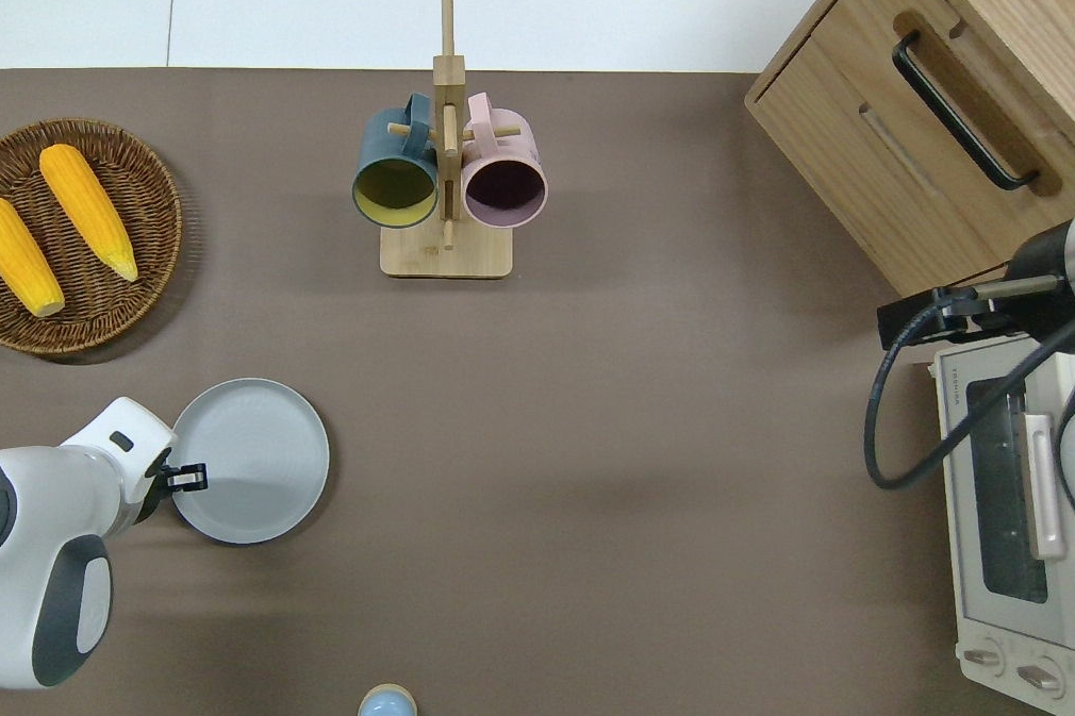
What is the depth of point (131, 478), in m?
0.633
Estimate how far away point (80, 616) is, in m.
0.540
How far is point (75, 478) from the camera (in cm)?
56.1
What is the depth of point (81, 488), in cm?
56.4
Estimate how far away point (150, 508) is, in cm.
70.0
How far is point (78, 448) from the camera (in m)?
0.616
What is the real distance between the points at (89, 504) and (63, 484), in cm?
3.7
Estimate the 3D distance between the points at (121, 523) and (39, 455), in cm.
11.8
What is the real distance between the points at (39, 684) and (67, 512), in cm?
12.1
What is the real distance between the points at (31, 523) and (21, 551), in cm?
1.9
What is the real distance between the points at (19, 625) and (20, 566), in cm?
4.2
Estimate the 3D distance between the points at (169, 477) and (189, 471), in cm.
2.7
